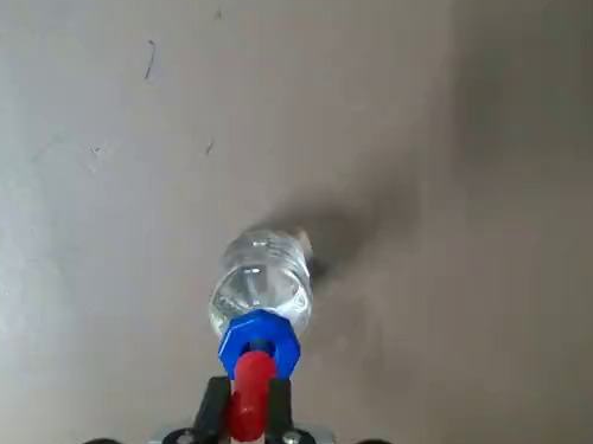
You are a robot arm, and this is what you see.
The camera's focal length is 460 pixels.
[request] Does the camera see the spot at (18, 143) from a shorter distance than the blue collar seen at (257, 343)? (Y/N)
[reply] N
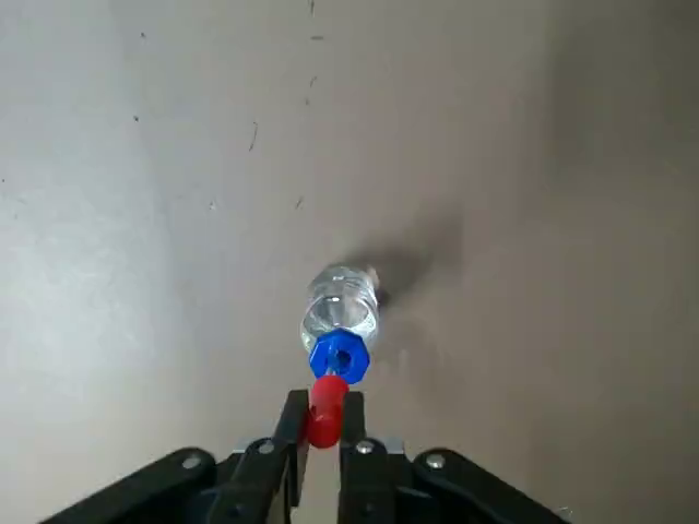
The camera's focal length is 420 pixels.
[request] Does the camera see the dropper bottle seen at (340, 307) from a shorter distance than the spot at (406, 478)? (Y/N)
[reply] N
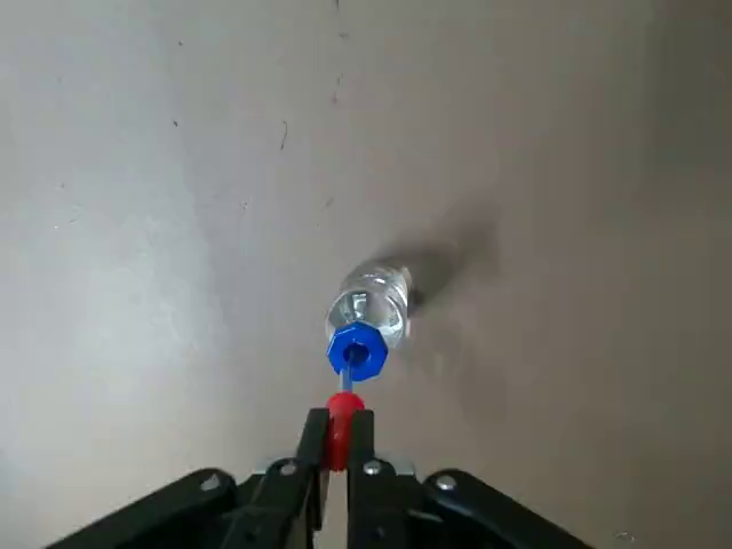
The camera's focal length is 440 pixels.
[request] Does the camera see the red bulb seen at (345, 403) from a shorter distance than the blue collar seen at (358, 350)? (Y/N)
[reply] Y
